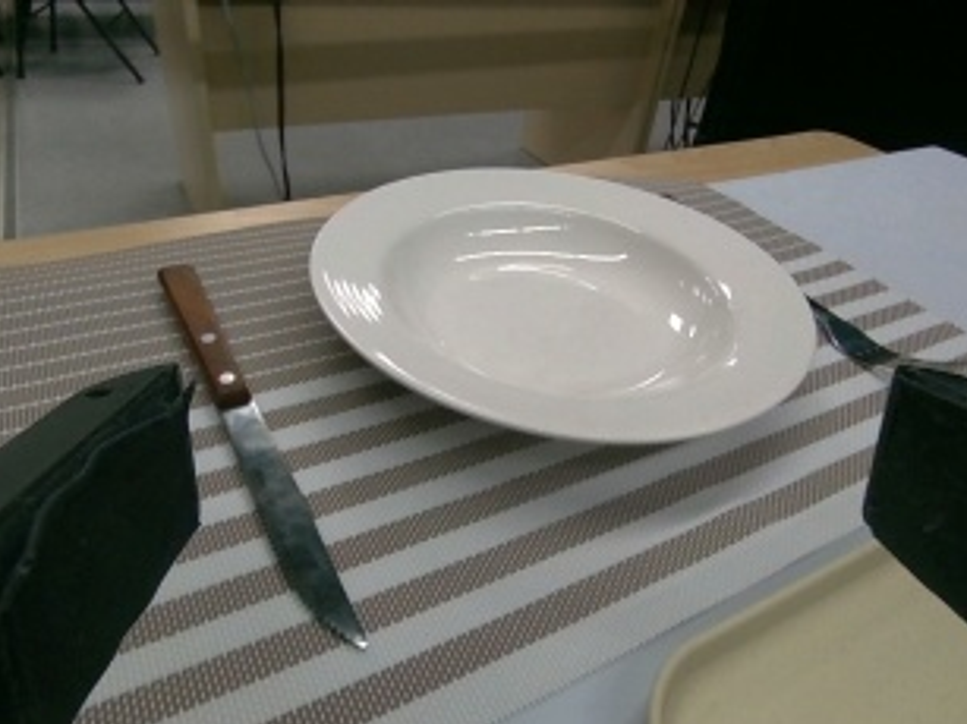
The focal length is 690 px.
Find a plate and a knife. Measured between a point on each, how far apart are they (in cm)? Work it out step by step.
Plate: at (562, 297), depth ≈ 33.5 cm
Knife: at (263, 458), depth ≈ 23.9 cm
Offset in the image plane ≈ 13.7 cm
Depth offset = 33.5 - 23.9 = 9.6 cm
Total distance = sqrt(offset in the image plane^2 + depth offset^2) = sqrt(13.7^2 + 9.6^2) = 16.7 cm
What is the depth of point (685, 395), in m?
0.249
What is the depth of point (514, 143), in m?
2.543
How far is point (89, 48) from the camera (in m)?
2.952
